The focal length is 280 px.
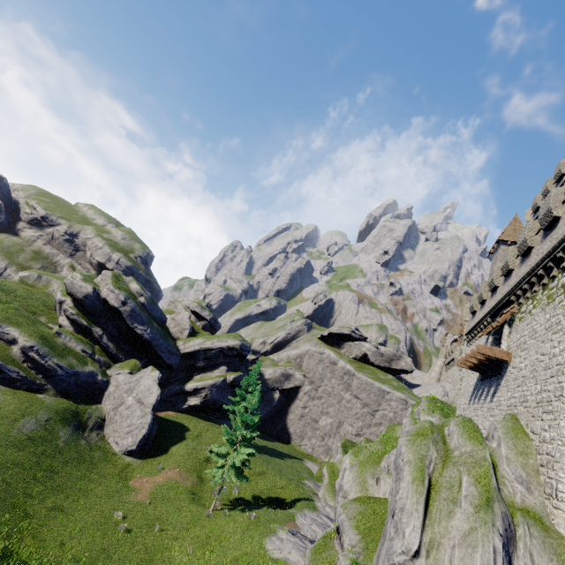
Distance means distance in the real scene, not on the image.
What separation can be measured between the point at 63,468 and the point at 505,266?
38705 mm

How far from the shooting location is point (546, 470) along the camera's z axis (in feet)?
35.5

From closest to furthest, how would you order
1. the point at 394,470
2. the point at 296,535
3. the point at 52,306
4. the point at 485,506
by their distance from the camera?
the point at 485,506 → the point at 394,470 → the point at 296,535 → the point at 52,306

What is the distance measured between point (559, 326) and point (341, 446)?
108ft

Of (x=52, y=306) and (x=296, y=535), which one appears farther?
(x=52, y=306)

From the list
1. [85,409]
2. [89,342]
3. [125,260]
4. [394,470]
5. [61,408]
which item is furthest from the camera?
[125,260]

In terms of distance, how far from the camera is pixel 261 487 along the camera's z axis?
100ft

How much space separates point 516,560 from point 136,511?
2611 cm

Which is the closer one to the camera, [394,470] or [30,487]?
[394,470]

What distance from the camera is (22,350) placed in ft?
97.6

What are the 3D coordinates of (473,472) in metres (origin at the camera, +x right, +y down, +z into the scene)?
(7.16, 7.12, 10.58)

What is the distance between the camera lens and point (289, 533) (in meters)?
20.5

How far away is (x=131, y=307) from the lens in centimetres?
3831

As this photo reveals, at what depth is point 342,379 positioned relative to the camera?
49156 mm

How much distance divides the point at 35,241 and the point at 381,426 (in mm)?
71728

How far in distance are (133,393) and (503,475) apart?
1379 inches

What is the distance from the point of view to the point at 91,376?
34000 mm

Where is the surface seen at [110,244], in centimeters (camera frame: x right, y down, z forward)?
(-3692, -807, 6075)

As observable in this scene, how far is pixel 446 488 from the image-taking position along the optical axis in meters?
10.3

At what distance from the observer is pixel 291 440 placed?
163ft

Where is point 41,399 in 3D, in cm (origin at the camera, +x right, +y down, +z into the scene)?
(-2424, 1179, 2847)

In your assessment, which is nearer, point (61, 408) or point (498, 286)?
point (498, 286)

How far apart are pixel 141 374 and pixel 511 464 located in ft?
119
